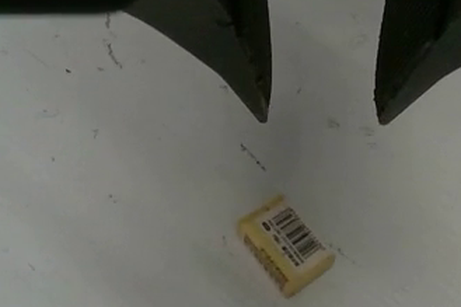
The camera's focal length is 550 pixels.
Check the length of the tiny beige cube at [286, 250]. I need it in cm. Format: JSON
{"estimate_cm": 3.3}
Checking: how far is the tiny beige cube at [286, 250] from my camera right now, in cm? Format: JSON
{"estimate_cm": 19.9}
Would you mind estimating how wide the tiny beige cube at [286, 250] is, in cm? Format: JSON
{"estimate_cm": 2.3}
